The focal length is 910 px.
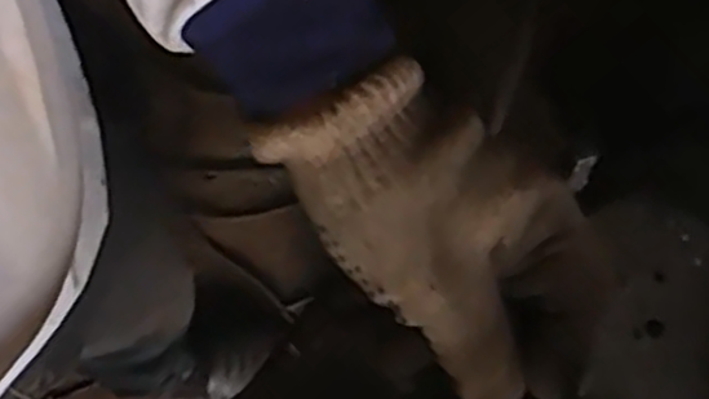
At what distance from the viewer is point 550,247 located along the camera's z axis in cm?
31.5

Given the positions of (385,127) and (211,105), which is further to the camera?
(211,105)

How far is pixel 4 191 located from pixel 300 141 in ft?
0.307

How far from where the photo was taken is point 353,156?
29.9 cm

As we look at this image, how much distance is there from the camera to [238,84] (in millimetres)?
325

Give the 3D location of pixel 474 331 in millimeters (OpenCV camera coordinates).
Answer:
(40, 44, 301)

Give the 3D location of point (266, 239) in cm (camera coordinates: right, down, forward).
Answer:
(-12.0, 5.5, 124.1)

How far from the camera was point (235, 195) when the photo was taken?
4.215 feet

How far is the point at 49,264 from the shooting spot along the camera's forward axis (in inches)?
12.55

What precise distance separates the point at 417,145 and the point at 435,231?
0.098ft

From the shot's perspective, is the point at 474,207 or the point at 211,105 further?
the point at 211,105

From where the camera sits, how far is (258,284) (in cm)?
120.8

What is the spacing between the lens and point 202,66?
126.4cm

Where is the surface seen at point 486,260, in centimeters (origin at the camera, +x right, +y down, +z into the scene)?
(4.4, 2.0, 30.0)

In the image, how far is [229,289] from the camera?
1183 mm

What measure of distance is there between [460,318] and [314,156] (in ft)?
0.235

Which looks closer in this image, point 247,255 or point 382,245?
point 382,245

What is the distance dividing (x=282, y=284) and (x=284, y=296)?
0.68 inches

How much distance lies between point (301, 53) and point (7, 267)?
116 mm

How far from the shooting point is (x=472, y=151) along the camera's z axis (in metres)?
0.301
